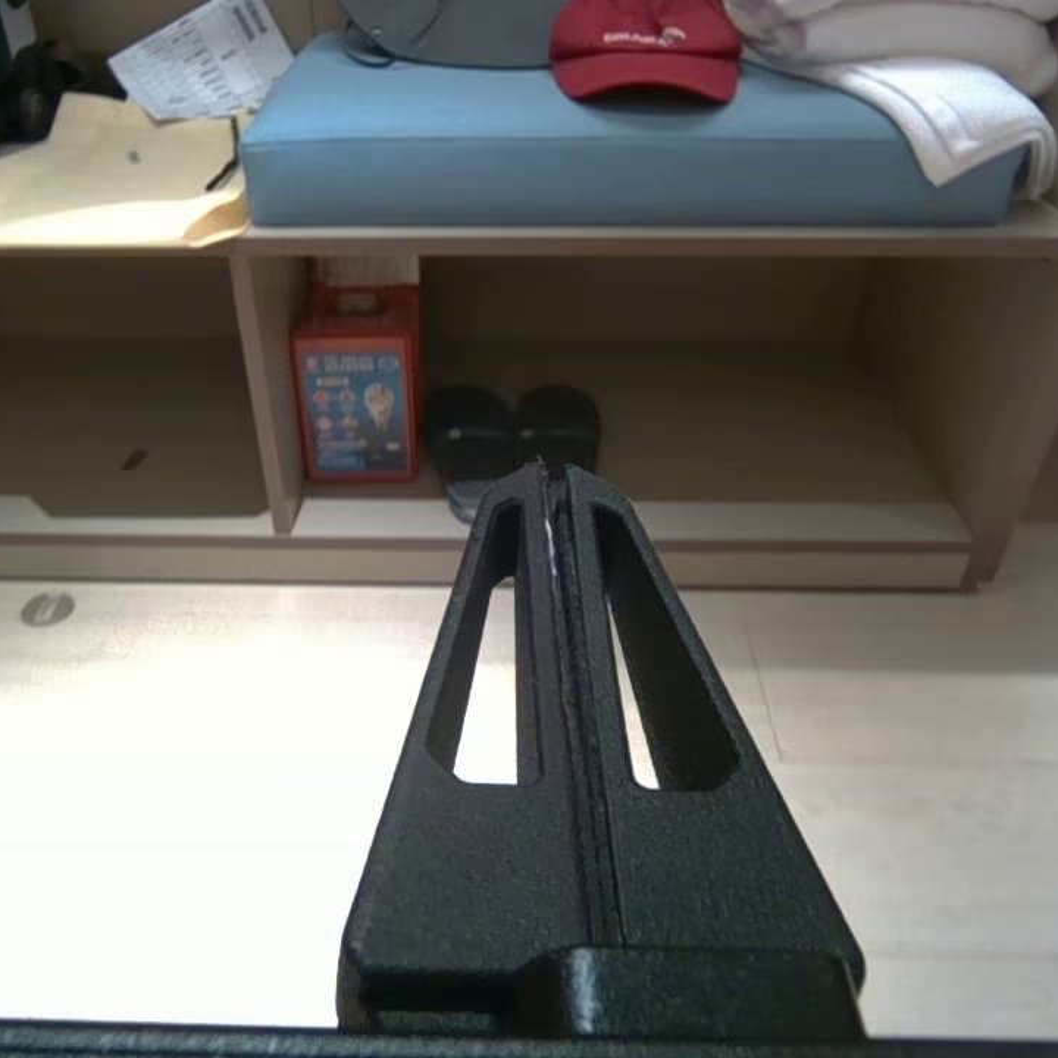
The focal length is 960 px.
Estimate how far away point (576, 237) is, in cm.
88.7
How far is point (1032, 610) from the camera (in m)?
1.108
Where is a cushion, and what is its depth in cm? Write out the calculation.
Location: (410, 144)
Endpoints: (249, 130), (897, 130)
Size in pixels = 897 - 249 = 648 px
Physical size: about 58.5 cm
Distance from the camera = focal length * physical size / size in pixels = 960 * 58.5 / 648 = 86.7 cm
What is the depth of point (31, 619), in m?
1.104
